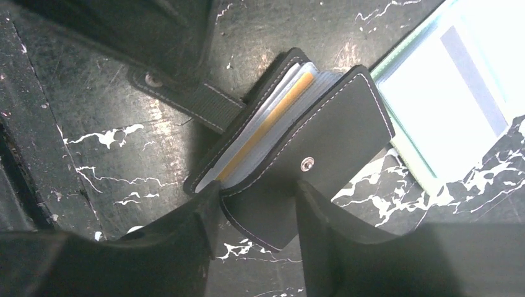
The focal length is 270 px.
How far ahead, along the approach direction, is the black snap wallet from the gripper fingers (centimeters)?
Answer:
about 1.2cm
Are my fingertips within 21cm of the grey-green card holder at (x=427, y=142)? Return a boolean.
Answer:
true
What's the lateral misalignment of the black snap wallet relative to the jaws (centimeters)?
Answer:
3.5cm right
